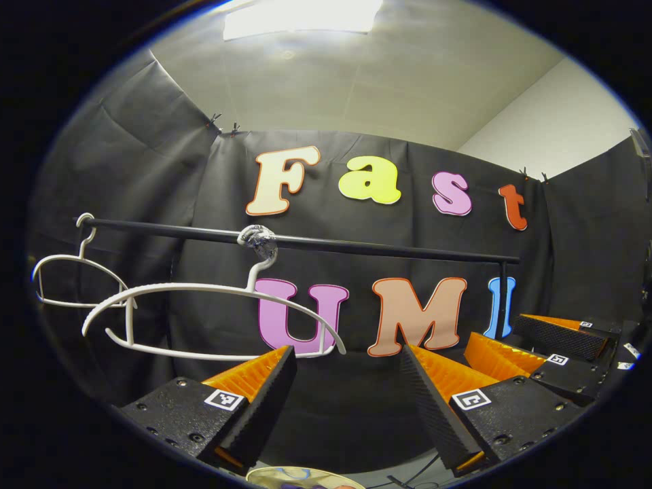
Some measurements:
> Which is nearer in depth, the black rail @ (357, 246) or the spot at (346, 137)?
The black rail @ (357, 246).
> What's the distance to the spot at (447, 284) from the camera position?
59.9 cm.
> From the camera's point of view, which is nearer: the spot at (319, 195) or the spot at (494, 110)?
The spot at (319, 195).
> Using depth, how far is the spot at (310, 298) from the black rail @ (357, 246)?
41.2 cm.
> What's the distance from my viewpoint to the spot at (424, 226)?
69.5 cm.
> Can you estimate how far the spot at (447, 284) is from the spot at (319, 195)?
54.8 cm.
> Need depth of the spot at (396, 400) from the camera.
51.5 cm.
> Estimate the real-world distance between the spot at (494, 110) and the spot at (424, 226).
213.3 cm.
